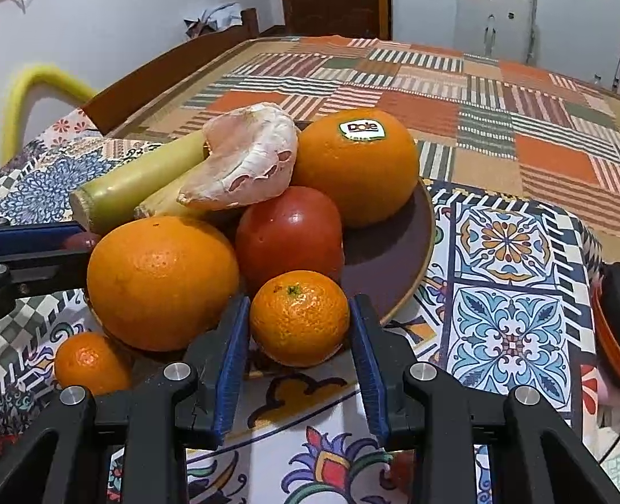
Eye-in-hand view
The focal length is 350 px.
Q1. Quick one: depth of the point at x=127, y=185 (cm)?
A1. 17.2 cm

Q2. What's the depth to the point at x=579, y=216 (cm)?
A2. 44.6 cm

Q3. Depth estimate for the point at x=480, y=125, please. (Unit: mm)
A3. 632 mm

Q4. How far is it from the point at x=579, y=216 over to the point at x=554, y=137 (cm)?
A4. 25.8 cm

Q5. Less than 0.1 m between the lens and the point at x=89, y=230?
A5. no

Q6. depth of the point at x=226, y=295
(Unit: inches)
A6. 4.9 in

